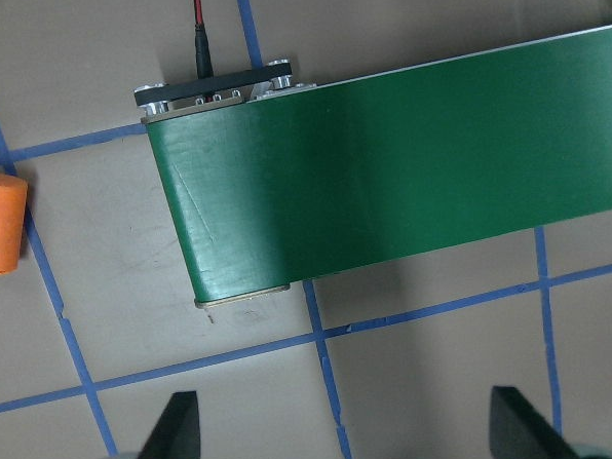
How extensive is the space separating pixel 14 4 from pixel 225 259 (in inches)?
10.87

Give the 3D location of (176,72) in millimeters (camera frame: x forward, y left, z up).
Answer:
(416, 114, 138)

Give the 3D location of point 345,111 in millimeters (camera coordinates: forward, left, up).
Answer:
(367, -30, 91)

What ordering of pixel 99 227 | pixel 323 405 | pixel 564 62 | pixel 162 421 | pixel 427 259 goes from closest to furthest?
pixel 162 421
pixel 564 62
pixel 99 227
pixel 427 259
pixel 323 405

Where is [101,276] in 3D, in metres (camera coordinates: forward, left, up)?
(0.457, 0.197, -0.045)

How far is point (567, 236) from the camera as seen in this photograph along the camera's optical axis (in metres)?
0.485

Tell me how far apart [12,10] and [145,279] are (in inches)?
10.12

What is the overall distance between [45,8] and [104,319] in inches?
11.18

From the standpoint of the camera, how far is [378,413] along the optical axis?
519mm

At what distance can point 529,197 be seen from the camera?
1.287ft

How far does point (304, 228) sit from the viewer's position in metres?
0.385

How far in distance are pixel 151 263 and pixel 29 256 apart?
113mm

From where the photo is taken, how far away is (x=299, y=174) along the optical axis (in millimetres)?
375

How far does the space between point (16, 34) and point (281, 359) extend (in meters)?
0.384

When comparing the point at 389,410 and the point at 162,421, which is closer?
the point at 162,421

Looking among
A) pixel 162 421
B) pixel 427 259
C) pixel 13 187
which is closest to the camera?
pixel 162 421

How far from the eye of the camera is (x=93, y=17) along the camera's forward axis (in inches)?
15.77

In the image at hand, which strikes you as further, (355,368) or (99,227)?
(355,368)

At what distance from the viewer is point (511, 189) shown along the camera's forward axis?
0.390m

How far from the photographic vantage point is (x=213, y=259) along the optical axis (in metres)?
0.386

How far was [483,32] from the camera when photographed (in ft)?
1.410

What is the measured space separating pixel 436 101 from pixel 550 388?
362 millimetres

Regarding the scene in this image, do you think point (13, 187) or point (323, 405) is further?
point (323, 405)
